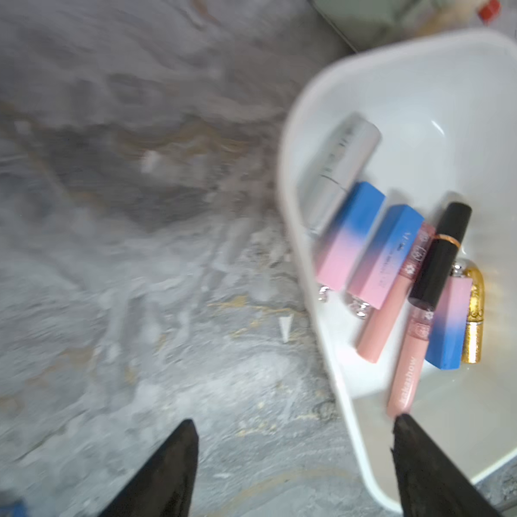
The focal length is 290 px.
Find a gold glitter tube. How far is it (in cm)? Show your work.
Location: (471, 350)
Opposite edges: (472, 363), (474, 264)
Size in pixels = sqrt((474 - 472)**2 + (363 - 264)**2) = 99 px
Physical size ~ 7.6 cm
Depth = focal length * physical size / size in pixels = 290 * 7.6 / 99 = 22.3 cm
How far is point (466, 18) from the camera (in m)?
0.141
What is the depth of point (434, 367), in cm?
24.8
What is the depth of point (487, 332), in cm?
24.2
